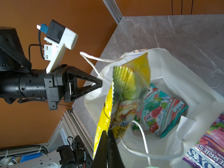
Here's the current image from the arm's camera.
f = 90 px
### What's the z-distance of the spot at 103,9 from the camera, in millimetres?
573 mm

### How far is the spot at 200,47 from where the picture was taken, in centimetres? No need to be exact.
36 cm

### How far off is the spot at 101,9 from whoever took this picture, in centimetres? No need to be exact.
56 cm

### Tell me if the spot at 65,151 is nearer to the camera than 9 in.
No

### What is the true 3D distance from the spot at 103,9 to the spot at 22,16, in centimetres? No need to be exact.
42 cm

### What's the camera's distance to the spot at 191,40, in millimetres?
386 mm

